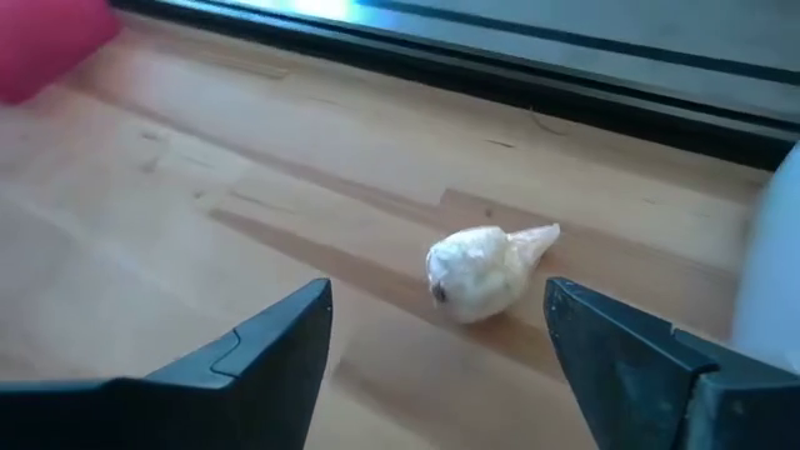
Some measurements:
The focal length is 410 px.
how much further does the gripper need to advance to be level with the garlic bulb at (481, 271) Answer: About 42 millimetres
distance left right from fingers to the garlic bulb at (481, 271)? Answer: Right 17 millimetres
